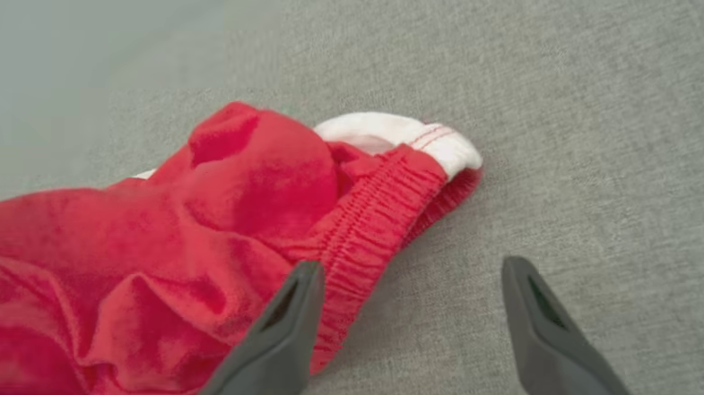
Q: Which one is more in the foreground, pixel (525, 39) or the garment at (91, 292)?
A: garment at (91, 292)
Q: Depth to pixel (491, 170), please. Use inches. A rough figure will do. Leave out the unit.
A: 6
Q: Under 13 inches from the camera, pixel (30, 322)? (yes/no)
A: Yes.
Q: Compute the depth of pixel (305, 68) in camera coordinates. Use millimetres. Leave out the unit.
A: 230
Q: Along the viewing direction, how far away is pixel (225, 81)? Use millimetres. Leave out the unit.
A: 261
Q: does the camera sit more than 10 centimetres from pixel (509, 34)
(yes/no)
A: Yes.
